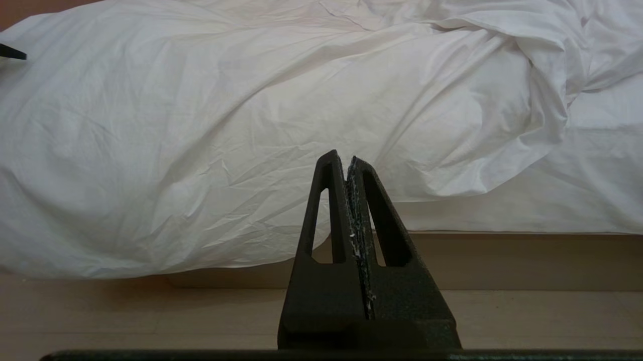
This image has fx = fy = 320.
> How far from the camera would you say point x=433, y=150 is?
47.8 centimeters
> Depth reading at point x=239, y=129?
46.6 centimeters
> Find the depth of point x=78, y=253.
56.4 centimeters
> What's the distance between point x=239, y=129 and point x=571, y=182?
56.2 centimeters
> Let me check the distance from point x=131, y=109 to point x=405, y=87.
40.9 centimeters
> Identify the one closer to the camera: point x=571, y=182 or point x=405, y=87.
point x=405, y=87
